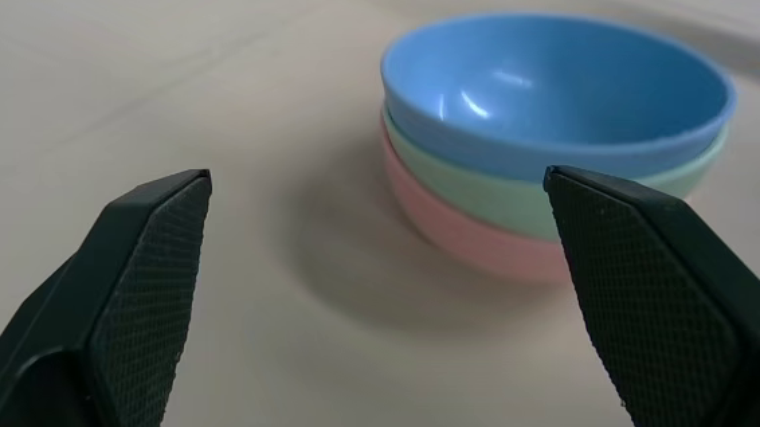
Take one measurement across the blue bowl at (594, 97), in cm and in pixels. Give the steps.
Physical size ≈ 13.8 cm
Edges: (386, 97), (735, 97)
Size in the image = 735 - 386 = 349 px
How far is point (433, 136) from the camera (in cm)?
20.0
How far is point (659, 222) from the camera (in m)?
0.071
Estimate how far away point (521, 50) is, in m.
0.278
